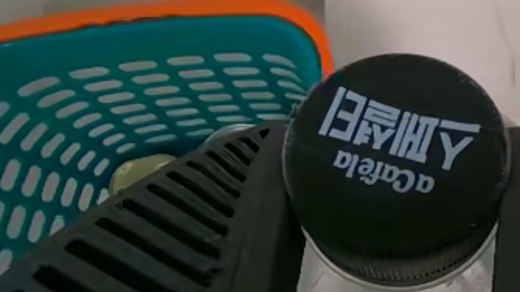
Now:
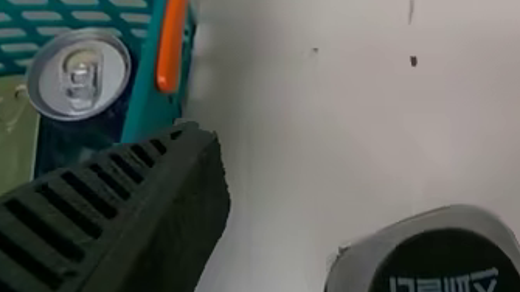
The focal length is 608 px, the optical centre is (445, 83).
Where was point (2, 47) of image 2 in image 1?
[136, 130]
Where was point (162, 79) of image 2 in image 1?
hidden
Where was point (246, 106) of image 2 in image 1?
hidden
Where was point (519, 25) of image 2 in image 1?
out of view
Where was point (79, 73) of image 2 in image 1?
hidden
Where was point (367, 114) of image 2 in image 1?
hidden
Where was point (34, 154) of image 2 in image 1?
hidden
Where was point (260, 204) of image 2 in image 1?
hidden
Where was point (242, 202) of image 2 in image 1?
hidden
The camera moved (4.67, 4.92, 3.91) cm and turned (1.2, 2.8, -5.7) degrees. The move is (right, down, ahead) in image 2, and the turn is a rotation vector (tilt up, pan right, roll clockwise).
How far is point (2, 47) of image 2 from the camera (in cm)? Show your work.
Match in image 1: (136, 130)
Lens distortion: too large to triangulate
Estimated depth ≈ 44.4 cm
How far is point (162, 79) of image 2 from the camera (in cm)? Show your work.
Match in image 1: hidden, so can't triangulate
Estimated depth ≈ 27.4 cm
